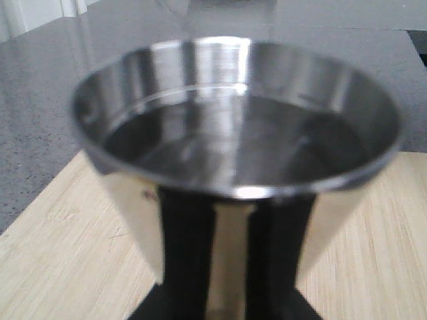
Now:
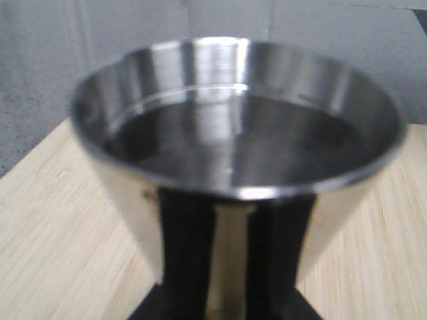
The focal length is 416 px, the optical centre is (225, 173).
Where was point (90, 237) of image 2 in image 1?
[97, 278]
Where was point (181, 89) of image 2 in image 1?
moved
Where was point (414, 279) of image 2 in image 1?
[402, 311]
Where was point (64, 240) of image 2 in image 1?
[72, 283]
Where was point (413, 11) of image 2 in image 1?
[407, 32]
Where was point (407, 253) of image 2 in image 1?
[395, 285]
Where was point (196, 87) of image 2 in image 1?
moved
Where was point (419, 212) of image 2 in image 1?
[408, 242]
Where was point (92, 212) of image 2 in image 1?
[98, 253]
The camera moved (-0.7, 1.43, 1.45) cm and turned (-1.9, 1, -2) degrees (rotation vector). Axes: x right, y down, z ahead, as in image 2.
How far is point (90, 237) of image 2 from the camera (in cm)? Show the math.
In image 1: (97, 278)
Lens distortion: small
Without the rotation = (97, 278) rotated by (1.9, -1, 2) degrees = (87, 259)
Shift in y = 259 − 237 = 22 px
Pixels from centre = 259 − 173 = 86 px
Depth = (focal length × move down − pixels from centre × move ahead) ÷ shift = (416 × 1.43 − 86 × 1.45) ÷ 22 = (594.88 − 124.7) ÷ 22 = 470.18 ÷ 22 = 21.4 cm
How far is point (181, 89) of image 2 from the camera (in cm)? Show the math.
In image 1: it moved, so can't triangulate
Depth by eye ≈ 9.5 cm
